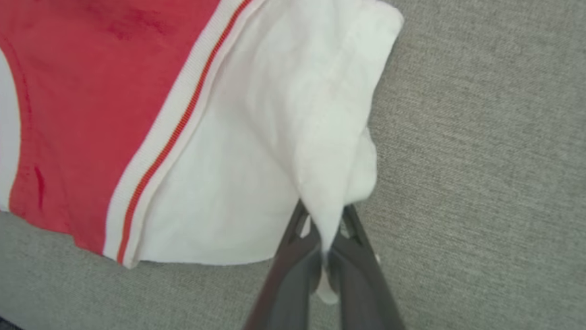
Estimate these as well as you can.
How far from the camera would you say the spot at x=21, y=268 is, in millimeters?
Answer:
approx. 173 mm
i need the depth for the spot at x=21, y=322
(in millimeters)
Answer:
approx. 176 mm
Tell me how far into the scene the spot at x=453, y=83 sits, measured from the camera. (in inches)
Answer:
approx. 5.2 in
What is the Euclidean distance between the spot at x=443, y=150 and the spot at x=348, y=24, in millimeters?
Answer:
approx. 63 mm
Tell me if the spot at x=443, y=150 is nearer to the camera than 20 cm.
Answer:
yes
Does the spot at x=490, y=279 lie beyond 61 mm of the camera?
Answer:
yes
